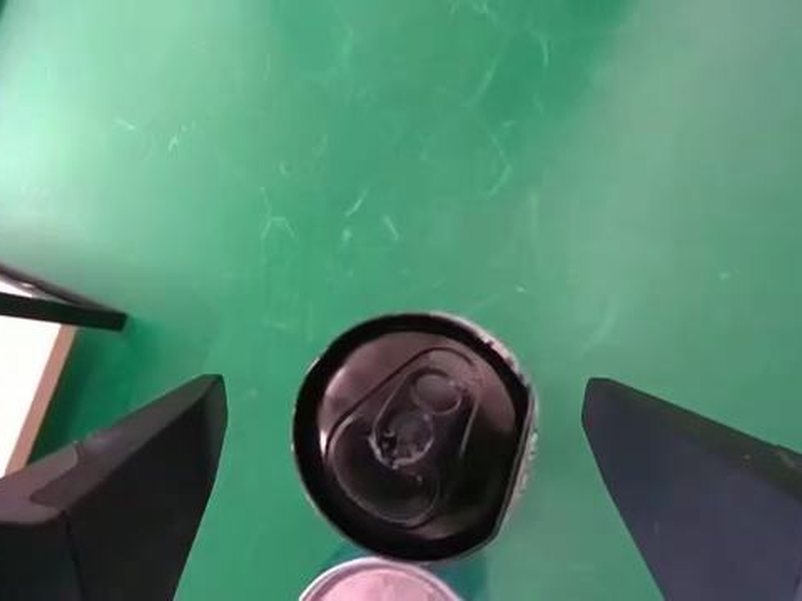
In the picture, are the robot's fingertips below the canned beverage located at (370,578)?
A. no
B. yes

A

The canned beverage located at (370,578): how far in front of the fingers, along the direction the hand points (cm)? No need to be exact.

1 cm

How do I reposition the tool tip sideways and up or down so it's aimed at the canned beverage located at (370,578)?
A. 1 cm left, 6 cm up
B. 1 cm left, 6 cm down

B

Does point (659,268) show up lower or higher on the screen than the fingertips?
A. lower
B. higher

B

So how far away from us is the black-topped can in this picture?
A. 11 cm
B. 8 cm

A

